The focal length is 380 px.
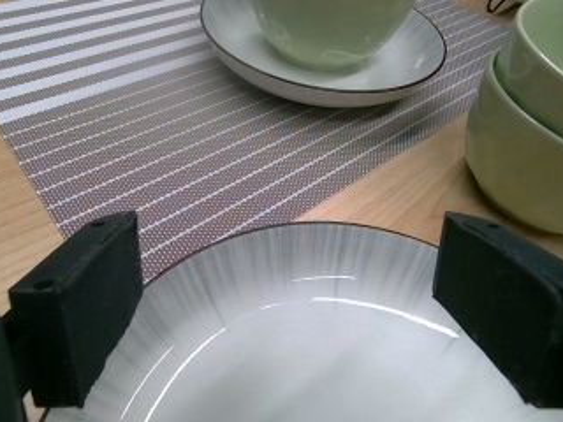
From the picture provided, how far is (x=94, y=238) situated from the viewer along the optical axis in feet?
0.260

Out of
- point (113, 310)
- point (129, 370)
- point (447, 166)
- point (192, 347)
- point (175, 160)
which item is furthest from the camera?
point (447, 166)

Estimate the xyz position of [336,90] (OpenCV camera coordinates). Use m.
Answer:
(0.032, -0.071, 0.227)

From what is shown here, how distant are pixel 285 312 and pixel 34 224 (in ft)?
0.413

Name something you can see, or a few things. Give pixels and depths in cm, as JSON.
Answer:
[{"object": "plate", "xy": [301, 343], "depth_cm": 15.4}]

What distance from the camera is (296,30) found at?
0.245 metres

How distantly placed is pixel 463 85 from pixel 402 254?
0.732 feet

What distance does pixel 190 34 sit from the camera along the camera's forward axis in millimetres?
305

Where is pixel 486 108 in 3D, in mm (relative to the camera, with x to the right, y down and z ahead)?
(104, -53, 202)

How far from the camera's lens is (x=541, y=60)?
0.167m

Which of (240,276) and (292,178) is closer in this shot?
(240,276)

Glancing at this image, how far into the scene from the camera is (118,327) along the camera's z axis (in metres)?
0.083

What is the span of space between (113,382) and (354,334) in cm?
9.6

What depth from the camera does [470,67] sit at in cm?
33.8

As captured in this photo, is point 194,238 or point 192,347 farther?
point 194,238

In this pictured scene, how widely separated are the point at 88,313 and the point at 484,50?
40.4 cm

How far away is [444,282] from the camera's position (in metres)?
0.098

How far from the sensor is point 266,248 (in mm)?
148
